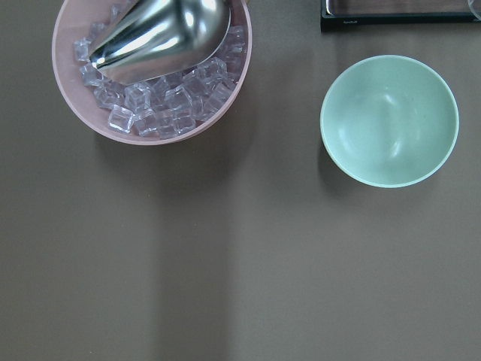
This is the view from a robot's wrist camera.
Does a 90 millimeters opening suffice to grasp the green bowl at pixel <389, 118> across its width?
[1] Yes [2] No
2

